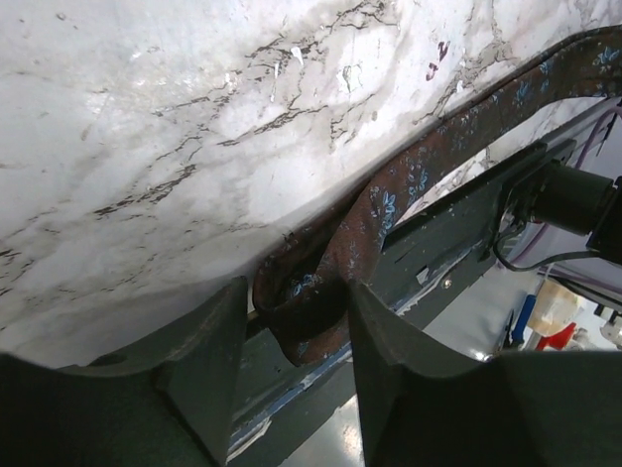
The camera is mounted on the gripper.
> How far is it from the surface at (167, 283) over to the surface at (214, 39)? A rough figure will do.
0.08 meters.
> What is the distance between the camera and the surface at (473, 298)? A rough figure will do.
0.44 meters.
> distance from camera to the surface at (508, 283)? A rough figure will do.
0.56 meters.
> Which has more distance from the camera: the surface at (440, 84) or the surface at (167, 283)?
The surface at (440, 84).
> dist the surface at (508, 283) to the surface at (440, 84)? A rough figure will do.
0.44 meters.
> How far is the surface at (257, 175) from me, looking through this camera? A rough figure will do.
0.14 meters.
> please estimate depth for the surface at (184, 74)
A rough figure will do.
0.10 meters.
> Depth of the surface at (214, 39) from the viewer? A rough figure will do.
0.11 meters.
